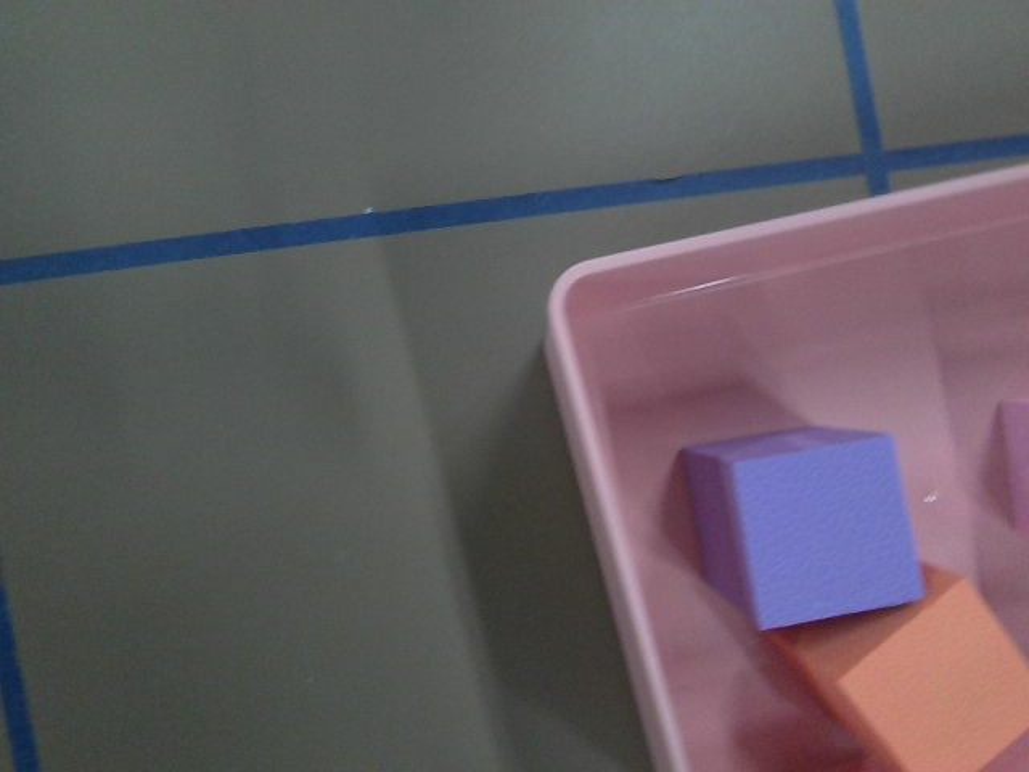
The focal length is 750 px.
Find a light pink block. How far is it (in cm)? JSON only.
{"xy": [1013, 409], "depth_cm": 33.4}
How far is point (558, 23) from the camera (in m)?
0.321
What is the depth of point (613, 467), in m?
0.320
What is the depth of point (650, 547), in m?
0.322
